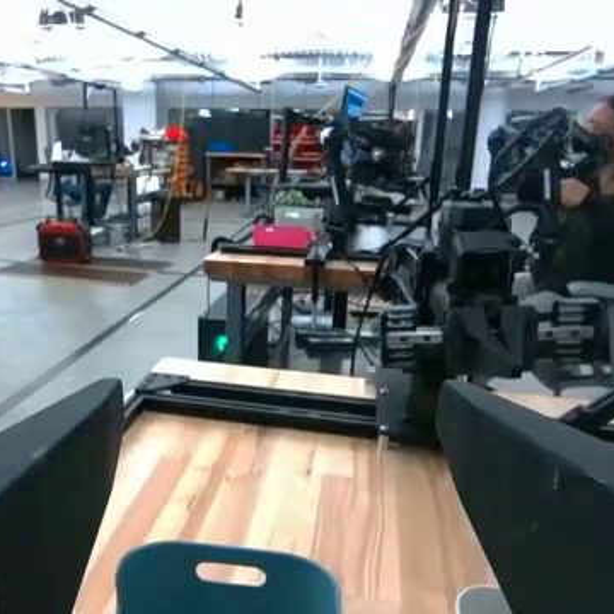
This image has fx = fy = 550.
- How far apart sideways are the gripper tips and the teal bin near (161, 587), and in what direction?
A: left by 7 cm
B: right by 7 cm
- A
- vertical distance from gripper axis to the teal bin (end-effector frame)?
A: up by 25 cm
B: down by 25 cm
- B
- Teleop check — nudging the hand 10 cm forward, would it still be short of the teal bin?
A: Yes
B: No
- A
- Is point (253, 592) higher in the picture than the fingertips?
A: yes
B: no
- B
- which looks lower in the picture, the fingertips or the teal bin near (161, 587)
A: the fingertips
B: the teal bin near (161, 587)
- B
